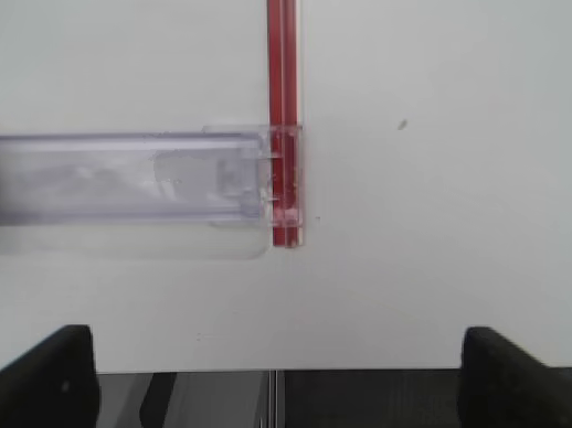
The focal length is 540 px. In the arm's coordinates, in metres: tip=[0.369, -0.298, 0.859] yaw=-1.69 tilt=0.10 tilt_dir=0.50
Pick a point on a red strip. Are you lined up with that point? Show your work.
Red strip: at (287, 161)
Spot straight below the gripper: (291, 230)
Offset right in the picture ≈ -0.002 m
Offset up in the picture ≈ 0.028 m
Picture right, in the arm's axes = (cos(yaw), sin(yaw)) = (cos(-1.69), sin(-1.69)) = (-0.119, -0.993)
Picture up, in the arm's axes = (-sin(yaw), cos(yaw)) = (0.993, -0.119)
Move = offset right × picture right + offset up × picture up = -0.002 × (-0.119, -0.993) + 0.028 × (0.993, -0.119) = (0.028, -0.001) m
Target = tip + move = (0.369, -0.298) + (0.028, -0.001) = (0.397, -0.299) m
Length of the move = √(0.028² + (-0.001)²) = 0.028 m
Lined up (within 0.02 m)? 0.028 ≥ 0.02, so no
